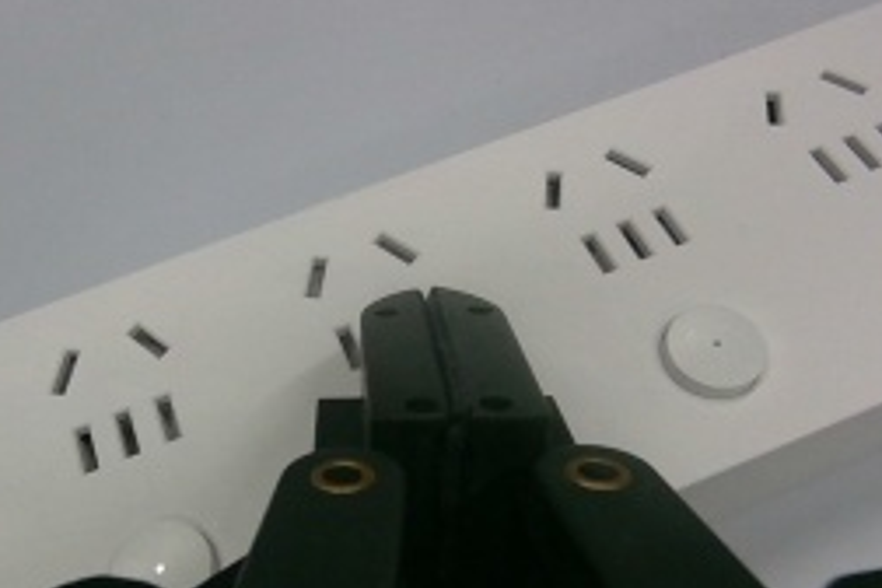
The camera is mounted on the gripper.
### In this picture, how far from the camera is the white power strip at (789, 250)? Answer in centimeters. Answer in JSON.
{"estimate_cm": 11.9}

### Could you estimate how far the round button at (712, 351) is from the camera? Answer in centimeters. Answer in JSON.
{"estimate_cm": 11.1}

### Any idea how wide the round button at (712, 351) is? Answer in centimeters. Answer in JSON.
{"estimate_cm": 1.4}

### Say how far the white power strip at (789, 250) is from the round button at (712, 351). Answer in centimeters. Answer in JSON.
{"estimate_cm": 2.4}

